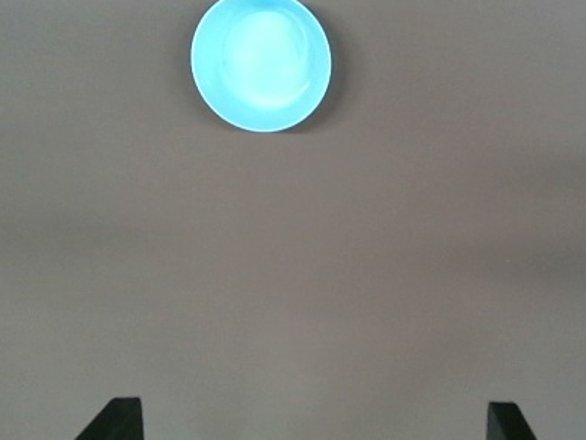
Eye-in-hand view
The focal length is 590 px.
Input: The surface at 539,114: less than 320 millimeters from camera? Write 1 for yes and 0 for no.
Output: 0
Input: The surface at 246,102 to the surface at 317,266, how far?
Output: 182 millimeters.
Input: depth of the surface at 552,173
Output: 545 millimeters.
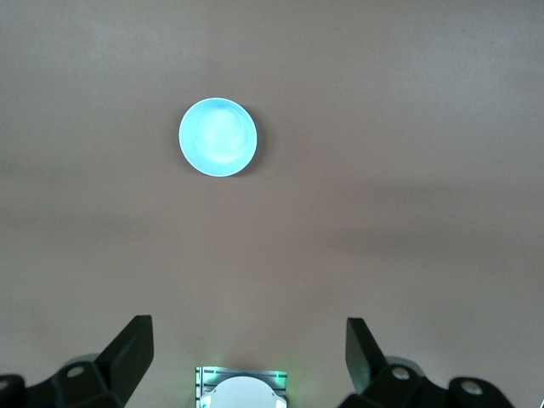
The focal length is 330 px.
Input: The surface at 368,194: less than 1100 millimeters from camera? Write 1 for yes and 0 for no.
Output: 1
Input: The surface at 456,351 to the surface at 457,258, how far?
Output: 216 millimeters.
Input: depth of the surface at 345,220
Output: 590 millimeters.
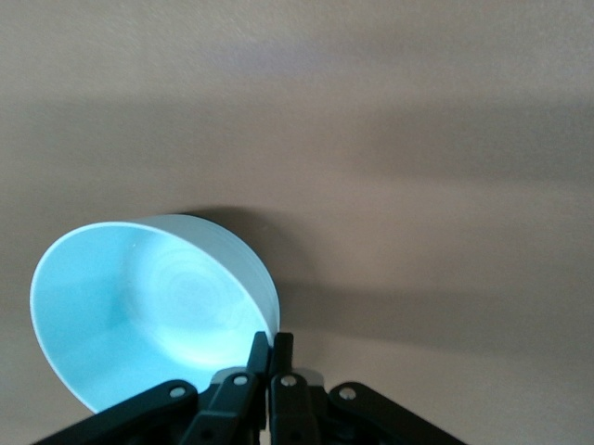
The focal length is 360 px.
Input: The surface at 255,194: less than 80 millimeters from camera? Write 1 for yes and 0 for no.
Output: 0
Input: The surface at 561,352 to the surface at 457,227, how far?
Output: 86 millimeters.
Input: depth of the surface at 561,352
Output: 176 millimeters.
